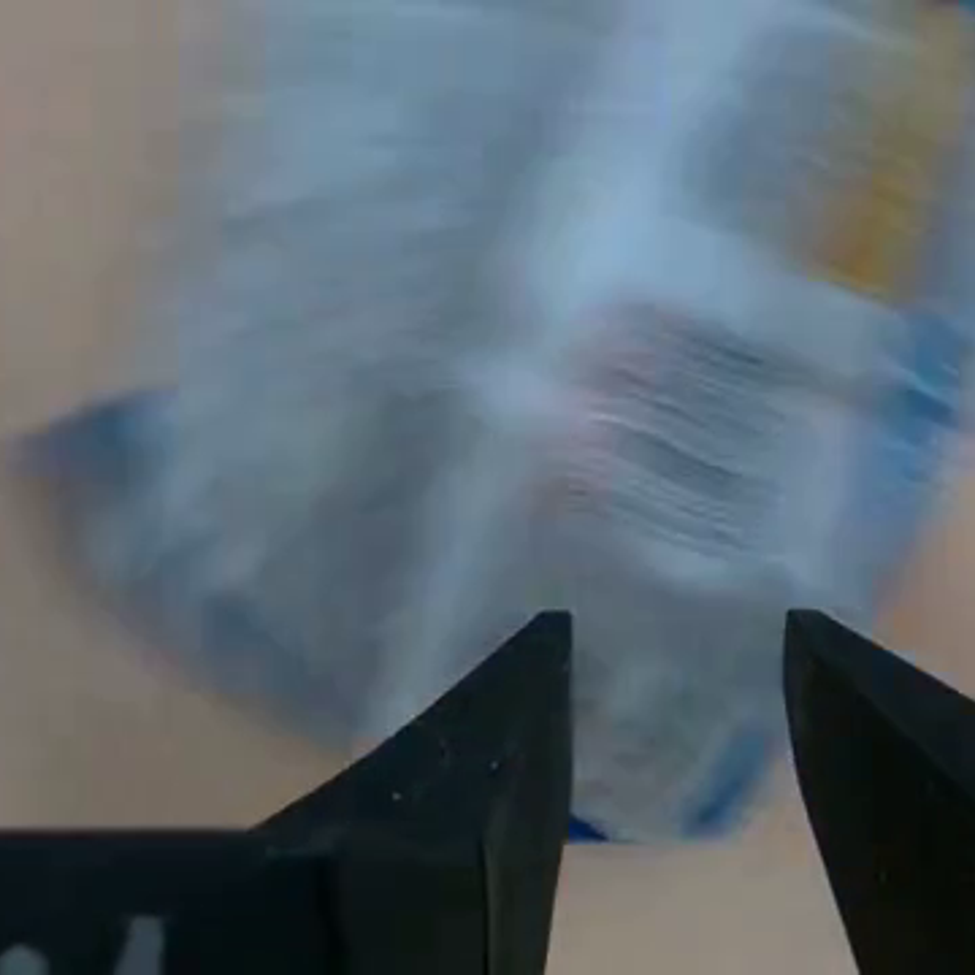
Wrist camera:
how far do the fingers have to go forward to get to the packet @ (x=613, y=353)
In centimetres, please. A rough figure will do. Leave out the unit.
5
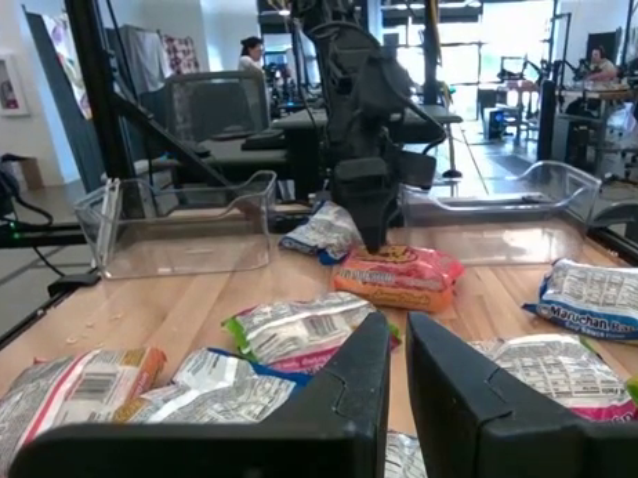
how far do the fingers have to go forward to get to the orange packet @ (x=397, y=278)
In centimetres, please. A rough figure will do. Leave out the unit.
36
